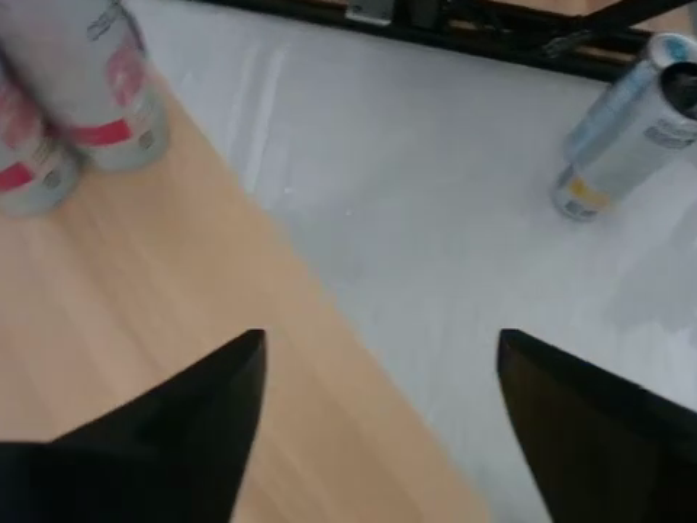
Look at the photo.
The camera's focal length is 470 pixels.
farther item, the spot at pixel (198, 375) vs the spot at pixel (633, 186)	spot at pixel (633, 186)
farther item, the spot at pixel (626, 350) vs the spot at pixel (39, 250)	spot at pixel (626, 350)
farther item, the spot at pixel (190, 368) vs the spot at pixel (147, 321)	spot at pixel (147, 321)
